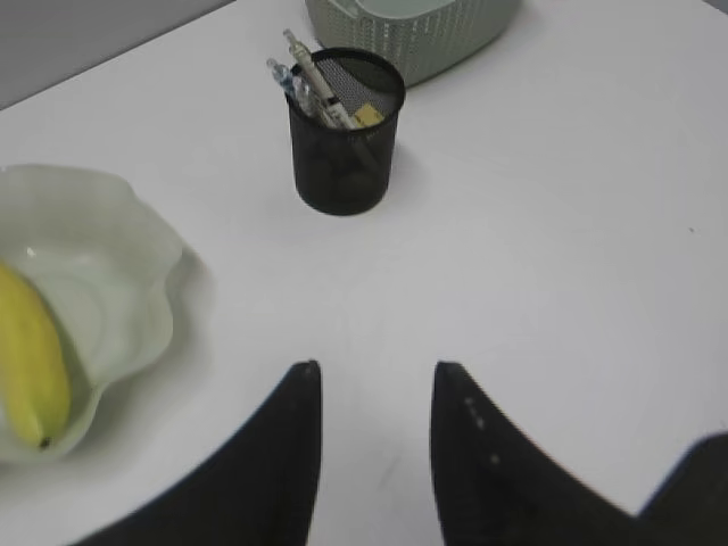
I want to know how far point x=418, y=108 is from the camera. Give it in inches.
19.7in
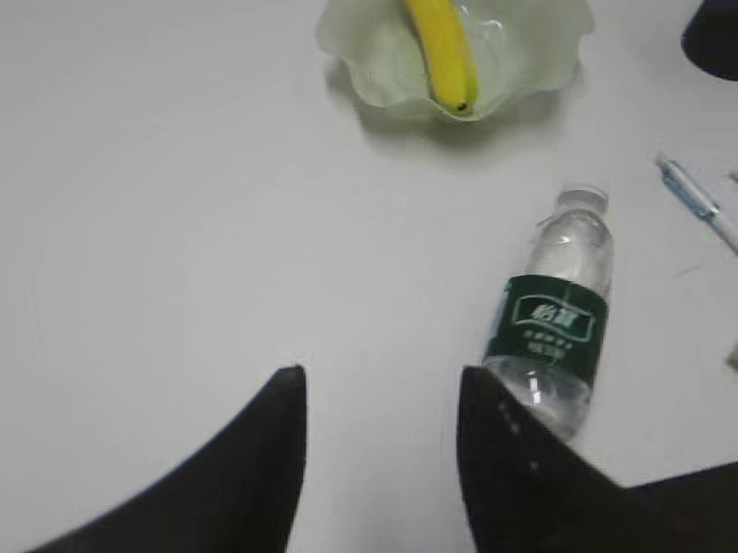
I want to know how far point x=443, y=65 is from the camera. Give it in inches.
16.7in
